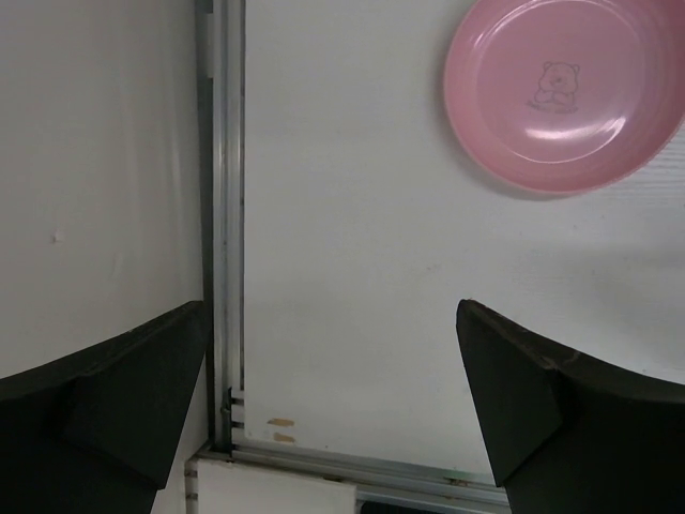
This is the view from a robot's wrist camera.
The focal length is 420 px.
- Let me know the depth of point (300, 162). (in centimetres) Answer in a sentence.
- In this image, the depth of point (300, 162) is roughly 43.1 cm.
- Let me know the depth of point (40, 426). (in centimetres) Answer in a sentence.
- In this image, the depth of point (40, 426) is roughly 7.0 cm.
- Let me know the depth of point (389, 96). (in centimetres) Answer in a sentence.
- In this image, the depth of point (389, 96) is roughly 40.5 cm.
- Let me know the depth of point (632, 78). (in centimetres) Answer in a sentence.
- In this image, the depth of point (632, 78) is roughly 35.5 cm.
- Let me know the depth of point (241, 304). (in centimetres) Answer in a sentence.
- In this image, the depth of point (241, 304) is roughly 47.0 cm.
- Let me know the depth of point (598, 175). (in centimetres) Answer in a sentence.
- In this image, the depth of point (598, 175) is roughly 35.9 cm.
